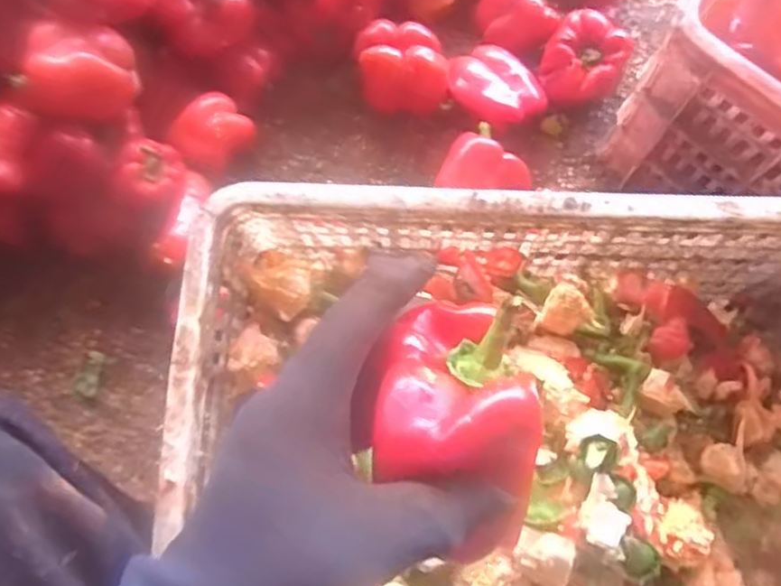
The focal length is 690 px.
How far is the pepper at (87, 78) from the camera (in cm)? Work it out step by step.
Edge pixels: (17, 79), (141, 80)
True size ≈ 12.3 cm
Size in the image = √((141 − 17)² + (80 − 79)²) = 124 px
Distance = focal length × true size / size in the image = 690 × 12.3 / 124 = 68.4 cm
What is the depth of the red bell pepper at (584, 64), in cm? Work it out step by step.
Edge pixels: (610, 18), (554, 106)
True size ≈ 11.6 cm
Size in the image = √((610 − 554)² + (106 − 18)²) = 104 px
Distance = focal length × true size / size in the image = 690 × 11.6 / 104 = 77.0 cm
